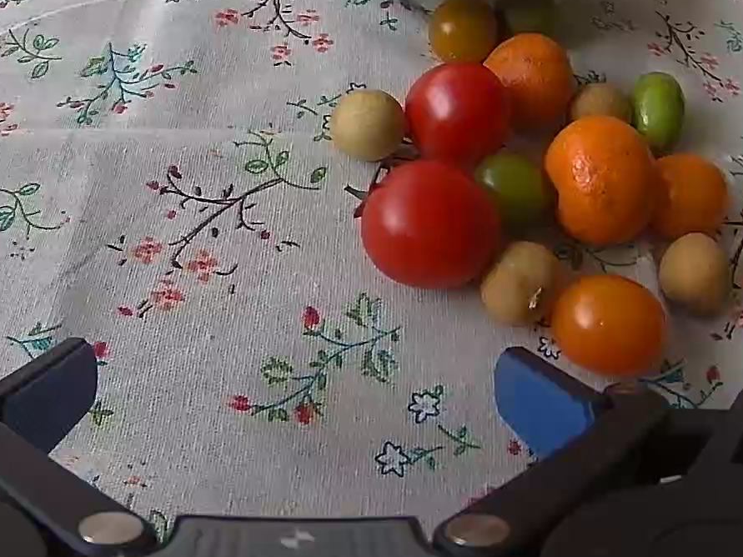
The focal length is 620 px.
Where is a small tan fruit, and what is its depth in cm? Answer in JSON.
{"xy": [367, 126], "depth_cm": 20.4}
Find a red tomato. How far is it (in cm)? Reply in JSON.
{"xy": [428, 223], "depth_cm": 17.0}
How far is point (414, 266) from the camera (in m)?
0.174
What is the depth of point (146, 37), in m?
0.258
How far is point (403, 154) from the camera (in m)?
0.217
